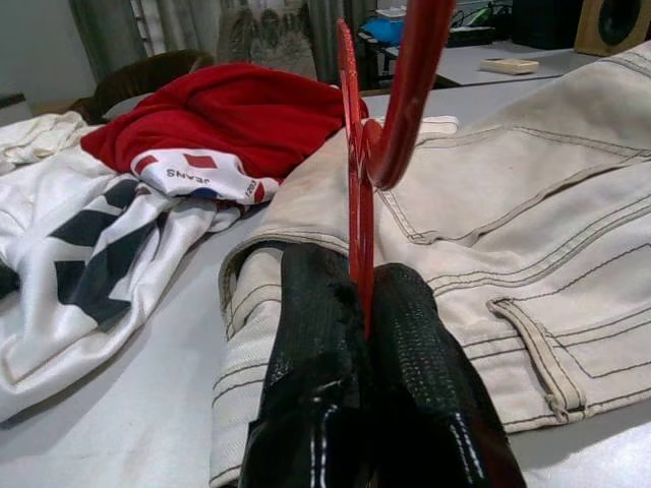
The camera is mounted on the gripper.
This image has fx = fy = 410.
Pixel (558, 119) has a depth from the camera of 0.32 m.
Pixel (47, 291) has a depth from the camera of 0.22 m.
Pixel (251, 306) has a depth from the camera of 0.17 m.
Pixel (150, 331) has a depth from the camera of 0.23 m.
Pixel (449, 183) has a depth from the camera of 0.29 m.
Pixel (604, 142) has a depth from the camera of 0.27 m.
